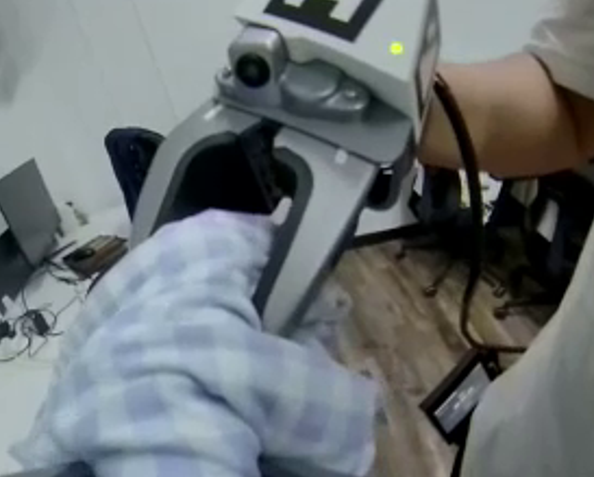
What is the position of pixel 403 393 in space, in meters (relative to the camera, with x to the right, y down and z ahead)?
(0.487, 0.624, 1.371)

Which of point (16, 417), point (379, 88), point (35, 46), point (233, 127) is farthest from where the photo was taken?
point (35, 46)

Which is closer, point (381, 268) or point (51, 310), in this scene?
point (51, 310)

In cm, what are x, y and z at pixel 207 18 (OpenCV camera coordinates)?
(-35.3, -111.4, 152.7)

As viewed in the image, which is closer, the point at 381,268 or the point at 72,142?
the point at 72,142

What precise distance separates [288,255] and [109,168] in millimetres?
1893

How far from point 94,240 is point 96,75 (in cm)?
91.5

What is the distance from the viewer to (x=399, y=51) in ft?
0.492

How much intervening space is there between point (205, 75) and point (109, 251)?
1.057 meters

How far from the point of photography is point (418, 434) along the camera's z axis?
119.8 cm

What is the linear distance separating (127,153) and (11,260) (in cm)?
66.2

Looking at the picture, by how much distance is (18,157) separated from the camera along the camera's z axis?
1287 mm

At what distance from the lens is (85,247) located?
121.5 cm

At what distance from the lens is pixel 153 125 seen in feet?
5.456

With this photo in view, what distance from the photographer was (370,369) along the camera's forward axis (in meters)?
1.492

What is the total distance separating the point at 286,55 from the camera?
0.172m

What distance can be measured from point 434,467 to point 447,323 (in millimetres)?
762

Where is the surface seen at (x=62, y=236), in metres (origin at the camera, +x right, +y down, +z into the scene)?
(-1.212, -0.061, 1.444)

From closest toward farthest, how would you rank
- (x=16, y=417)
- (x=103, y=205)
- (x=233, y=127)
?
(x=233, y=127), (x=16, y=417), (x=103, y=205)

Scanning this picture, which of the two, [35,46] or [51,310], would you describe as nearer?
[51,310]

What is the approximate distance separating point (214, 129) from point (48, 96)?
73.95 inches

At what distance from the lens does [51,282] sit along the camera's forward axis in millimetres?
1033

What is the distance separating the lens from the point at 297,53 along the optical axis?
17.1 centimetres
